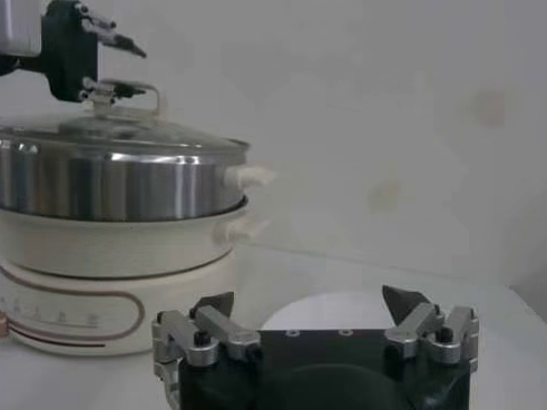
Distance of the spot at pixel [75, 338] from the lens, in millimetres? 364 millimetres.
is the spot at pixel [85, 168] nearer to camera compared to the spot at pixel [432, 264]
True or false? True.
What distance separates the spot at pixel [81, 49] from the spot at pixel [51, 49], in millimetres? 29 millimetres.
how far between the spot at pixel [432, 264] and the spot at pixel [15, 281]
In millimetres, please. 643 millimetres.
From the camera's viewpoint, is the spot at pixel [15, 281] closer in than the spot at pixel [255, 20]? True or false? True.
